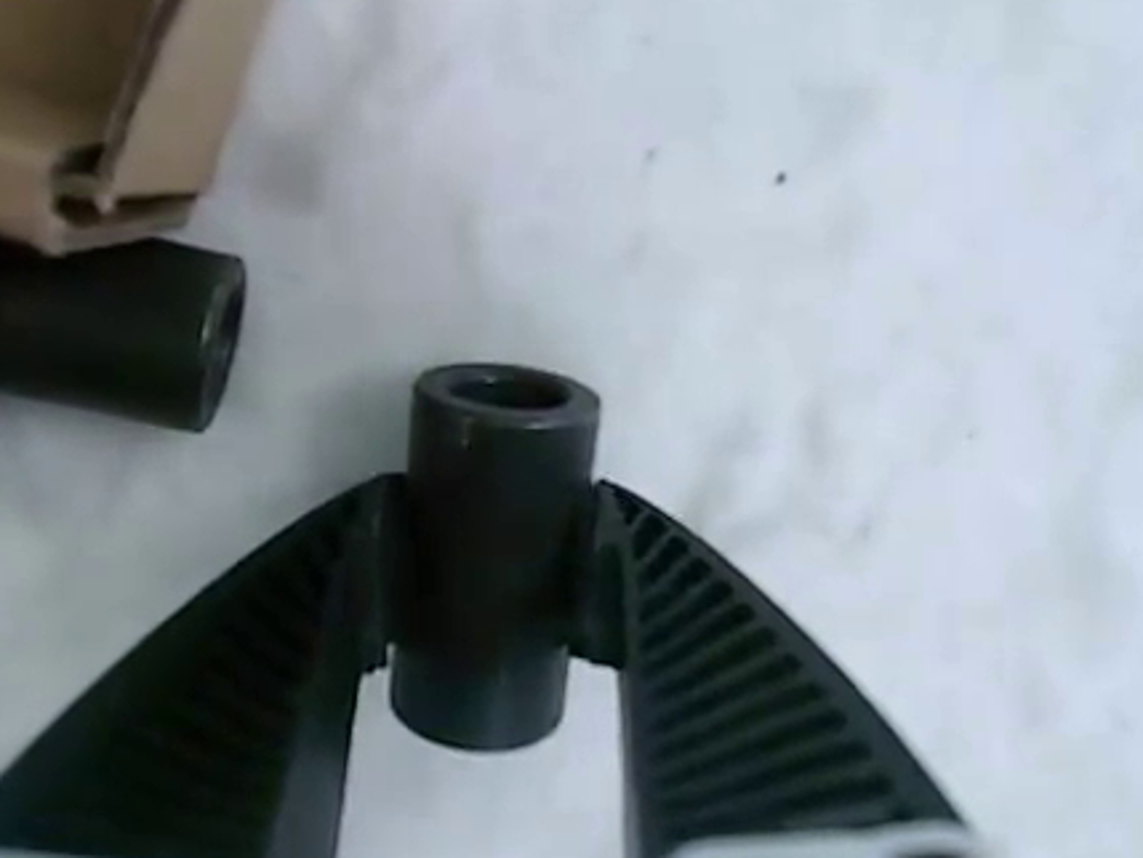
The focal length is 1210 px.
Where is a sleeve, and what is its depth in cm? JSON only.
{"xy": [504, 427], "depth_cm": 11.1}
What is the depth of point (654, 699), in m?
0.095
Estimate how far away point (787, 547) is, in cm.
13.5
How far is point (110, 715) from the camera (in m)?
0.092
